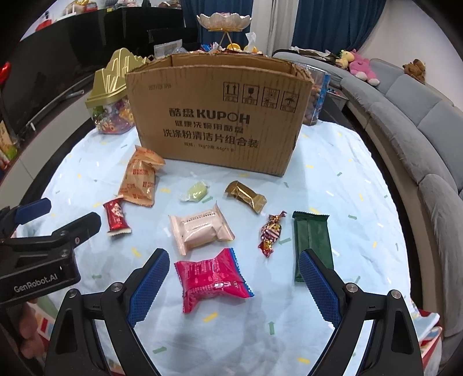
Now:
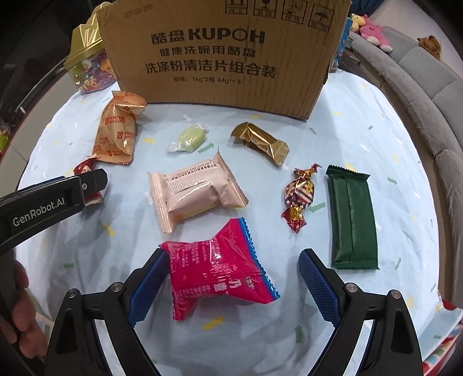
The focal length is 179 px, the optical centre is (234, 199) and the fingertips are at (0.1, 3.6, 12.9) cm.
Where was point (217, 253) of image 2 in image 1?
[217, 267]
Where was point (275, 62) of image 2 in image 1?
[257, 136]
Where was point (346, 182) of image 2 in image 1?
[307, 222]
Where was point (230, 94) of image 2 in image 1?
[225, 158]
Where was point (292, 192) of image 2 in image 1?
[265, 231]
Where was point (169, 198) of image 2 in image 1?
[185, 233]
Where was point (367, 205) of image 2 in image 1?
[324, 238]
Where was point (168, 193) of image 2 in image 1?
[184, 230]
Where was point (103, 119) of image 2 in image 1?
[131, 169]
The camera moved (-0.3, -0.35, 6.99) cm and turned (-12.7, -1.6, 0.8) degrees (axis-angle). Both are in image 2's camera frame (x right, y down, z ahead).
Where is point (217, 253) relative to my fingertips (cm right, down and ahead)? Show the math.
Same point in image 1: (217, 267)
Lens distortion: too large to triangulate
Depth ≈ 9.2 cm
Right of the camera = (x - centre x) * depth / focal length = (217 - 234) * 9.2 / 179 = -0.9 cm
Down from the camera = (y - centre y) * depth / focal length = (253 - 199) * 9.2 / 179 = 2.8 cm
Offset = (right, down, depth) - fingertips = (-0.9, 2.8, 9.2) - (0.1, 3.6, 12.9) = (-1.0, -0.8, -3.7) cm
Would closing now pinch that exact spot? maybe
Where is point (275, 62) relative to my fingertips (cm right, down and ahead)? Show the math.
Same point in image 1: (257, 136)
Lens distortion: too large to triangulate
Depth ≈ 11.8 cm
Right of the camera ≈ 3.6 cm
Down from the camera ≈ -11.9 cm
Offset = (right, down, depth) - fingertips = (3.6, -11.9, 11.8) - (0.1, 3.6, 12.9) = (3.5, -15.5, -1.1) cm
Would closing now pinch that exact spot? no
